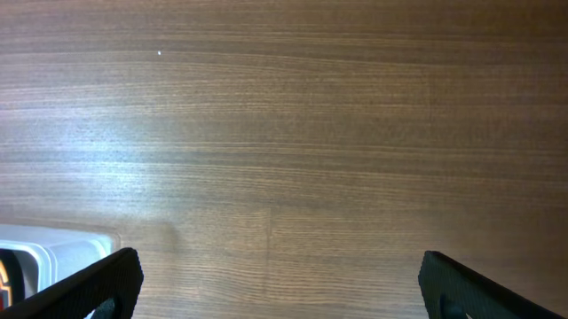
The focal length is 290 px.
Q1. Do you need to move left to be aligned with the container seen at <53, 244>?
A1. Yes

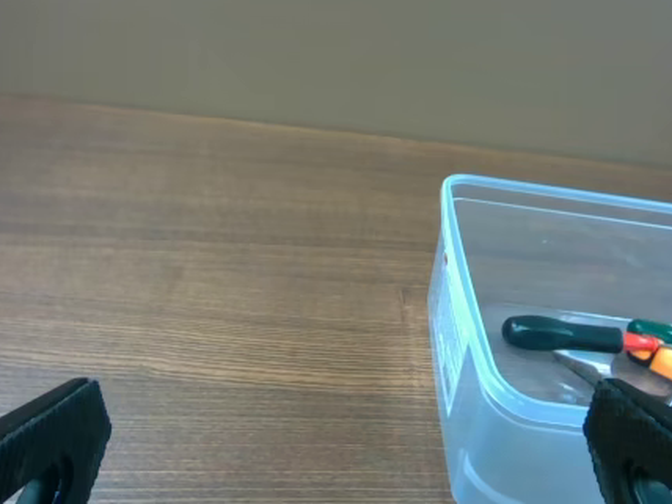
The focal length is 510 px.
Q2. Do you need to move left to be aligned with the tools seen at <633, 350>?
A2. No

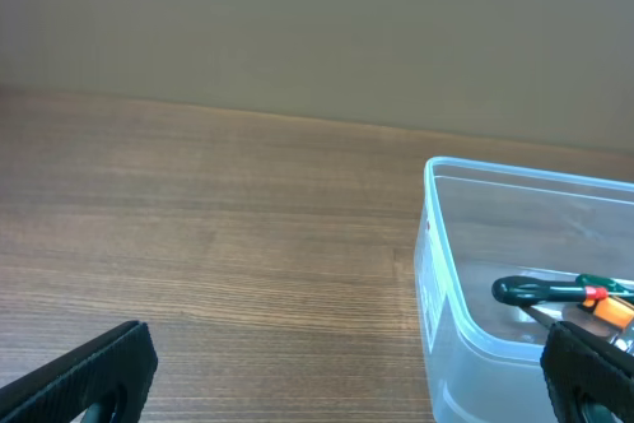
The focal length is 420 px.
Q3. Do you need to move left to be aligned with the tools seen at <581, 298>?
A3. No

